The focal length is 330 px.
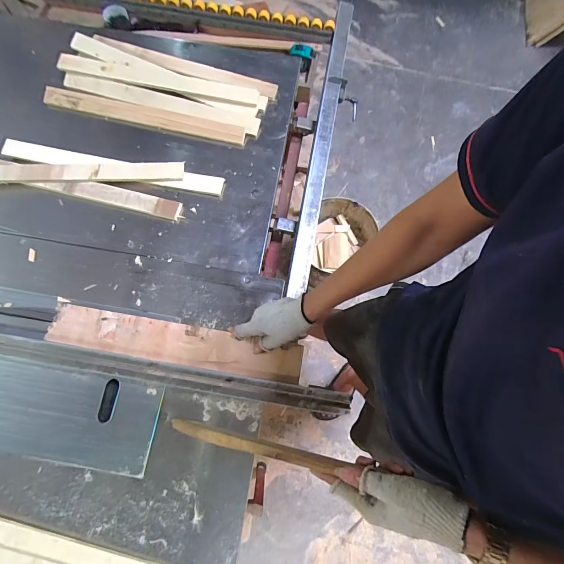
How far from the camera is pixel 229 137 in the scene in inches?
29.53

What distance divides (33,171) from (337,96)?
0.70 metres

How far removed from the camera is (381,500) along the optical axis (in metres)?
0.37

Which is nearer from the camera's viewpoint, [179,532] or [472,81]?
[179,532]

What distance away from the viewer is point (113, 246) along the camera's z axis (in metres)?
0.69

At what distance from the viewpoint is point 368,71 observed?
1.58 meters

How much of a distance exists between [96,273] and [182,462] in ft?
1.33

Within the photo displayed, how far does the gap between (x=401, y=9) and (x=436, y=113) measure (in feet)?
2.02

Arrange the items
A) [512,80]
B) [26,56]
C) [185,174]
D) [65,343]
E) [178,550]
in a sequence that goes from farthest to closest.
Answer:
[512,80]
[26,56]
[185,174]
[65,343]
[178,550]

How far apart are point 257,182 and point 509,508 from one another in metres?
0.66

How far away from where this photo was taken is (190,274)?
2.234ft

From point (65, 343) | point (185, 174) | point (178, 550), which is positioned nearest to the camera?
point (178, 550)

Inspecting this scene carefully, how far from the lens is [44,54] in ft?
2.73

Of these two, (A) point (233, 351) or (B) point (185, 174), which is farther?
(B) point (185, 174)

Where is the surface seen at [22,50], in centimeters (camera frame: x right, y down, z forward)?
(-64.1, -57.0, 81.6)

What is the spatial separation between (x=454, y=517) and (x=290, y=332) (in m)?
0.33

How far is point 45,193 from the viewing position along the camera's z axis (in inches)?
27.91

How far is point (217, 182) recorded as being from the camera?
28.35 inches

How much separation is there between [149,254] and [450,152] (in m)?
1.36

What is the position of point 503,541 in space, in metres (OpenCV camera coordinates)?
(0.219, 0.257, 0.327)

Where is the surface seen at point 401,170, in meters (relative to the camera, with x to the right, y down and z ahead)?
(0.546, -0.506, 1.506)

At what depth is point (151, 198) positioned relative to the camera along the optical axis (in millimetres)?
705
